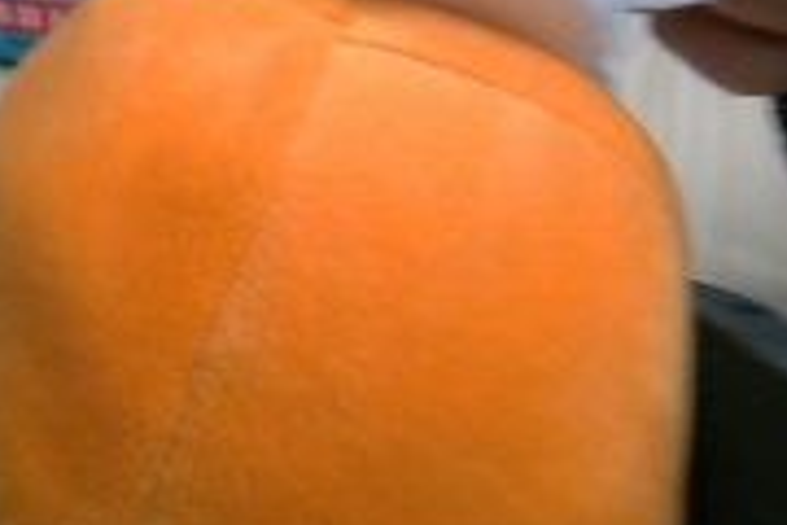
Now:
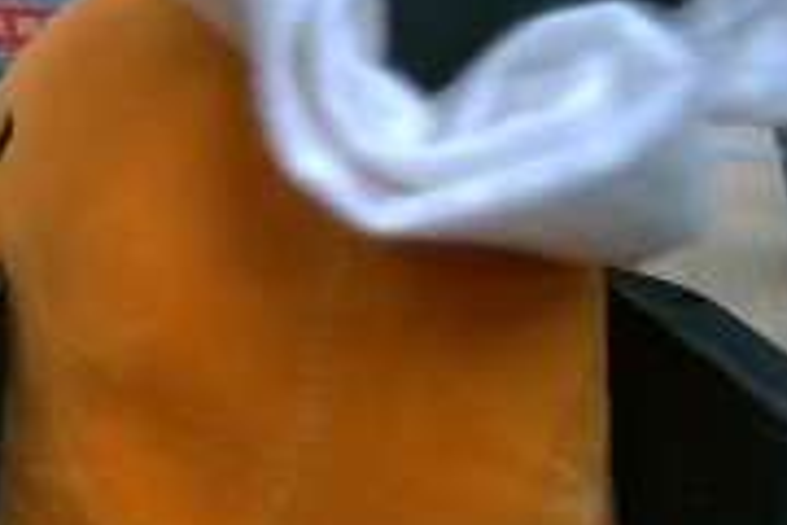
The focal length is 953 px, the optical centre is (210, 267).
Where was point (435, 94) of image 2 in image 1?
moved
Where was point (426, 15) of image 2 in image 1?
moved
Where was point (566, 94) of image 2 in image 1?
moved
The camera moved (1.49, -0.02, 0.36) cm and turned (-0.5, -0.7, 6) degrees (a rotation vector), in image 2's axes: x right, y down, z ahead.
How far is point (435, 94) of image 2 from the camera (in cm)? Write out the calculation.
Same point in image 1: it moved, so can't triangulate
Depth by eye ≈ 6.7 cm
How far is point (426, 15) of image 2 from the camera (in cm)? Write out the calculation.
Same point in image 1: it moved, so can't triangulate
Depth by eye ≈ 6.4 cm
